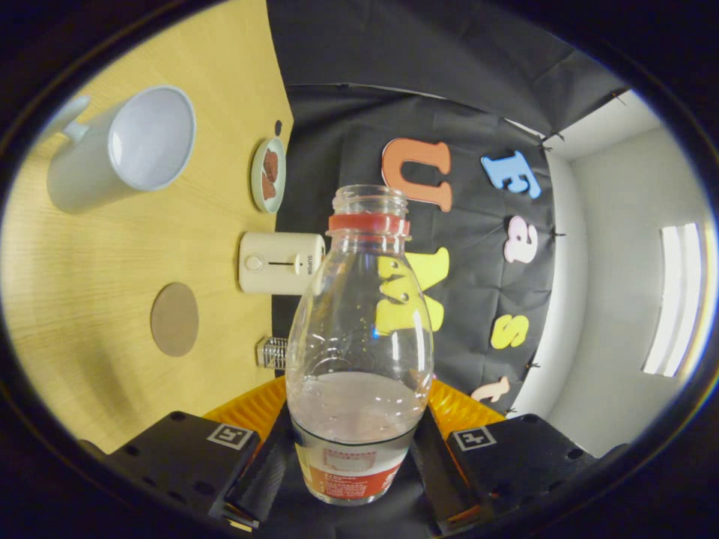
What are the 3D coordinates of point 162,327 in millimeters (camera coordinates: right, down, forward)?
(-224, 73, 204)

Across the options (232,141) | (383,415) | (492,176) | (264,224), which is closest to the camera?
(383,415)

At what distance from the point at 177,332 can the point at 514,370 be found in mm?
1483

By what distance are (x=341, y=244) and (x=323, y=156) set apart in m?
0.81

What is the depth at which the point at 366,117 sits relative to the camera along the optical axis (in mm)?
774

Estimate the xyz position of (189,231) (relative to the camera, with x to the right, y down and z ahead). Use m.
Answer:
(-0.228, -0.061, 0.269)

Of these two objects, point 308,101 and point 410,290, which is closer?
point 410,290

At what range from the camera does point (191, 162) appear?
0.773 feet

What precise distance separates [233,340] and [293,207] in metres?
0.52

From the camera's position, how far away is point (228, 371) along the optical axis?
365mm

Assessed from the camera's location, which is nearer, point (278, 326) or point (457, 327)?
point (278, 326)

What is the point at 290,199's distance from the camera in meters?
0.75

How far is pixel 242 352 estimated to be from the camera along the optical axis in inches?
17.54

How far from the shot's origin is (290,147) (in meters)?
0.73

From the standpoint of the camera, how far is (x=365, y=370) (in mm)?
77

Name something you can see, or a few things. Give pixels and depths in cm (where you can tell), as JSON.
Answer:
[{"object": "coaster", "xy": [174, 320], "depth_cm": 23.2}, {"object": "bottle", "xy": [360, 351], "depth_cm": 7.8}, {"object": "table", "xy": [93, 284]}, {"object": "cup", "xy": [120, 150]}]

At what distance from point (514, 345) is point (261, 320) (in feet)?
3.91

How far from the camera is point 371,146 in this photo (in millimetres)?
793
